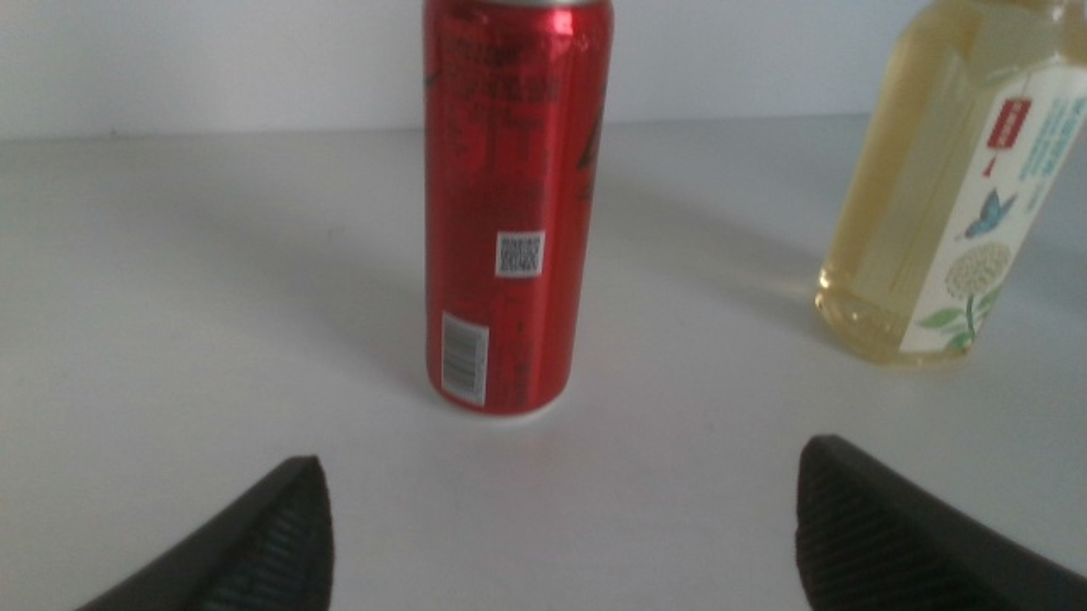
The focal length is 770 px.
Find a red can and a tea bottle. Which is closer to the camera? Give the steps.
Red can: pixel (508, 202), depth ≈ 22.3 cm
Tea bottle: pixel (960, 187), depth ≈ 29.1 cm
Compare the depths: 22.3 < 29.1
Answer: red can
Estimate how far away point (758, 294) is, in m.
0.377
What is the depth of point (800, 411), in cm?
30.7
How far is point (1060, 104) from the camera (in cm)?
27.2
